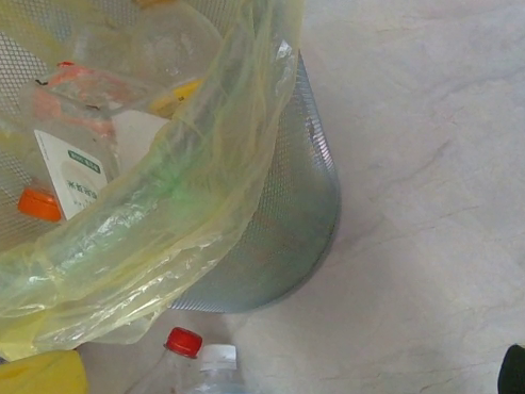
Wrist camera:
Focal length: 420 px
With respect to the white cap at (x=216, y=355), the fingertips show up on the right side of the frame.
If the robot picked up the white cap at (x=216, y=355), it would carry it to the white label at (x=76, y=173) by moving it to the left in the frame.
To line the bag at (x=38, y=285) up with the gripper, the robot's other arm would have to move it in this image to the right.
Looking at the image, the white label is positioned relative to the bag at (x=38, y=285) in this vertical direction: up.
toward the bag at (x=38, y=285), the camera-relative depth direction for the white cap at (x=216, y=355): closer
Sliding the white cap at (x=216, y=355) over to the white label would move it in the image in this vertical direction: up.
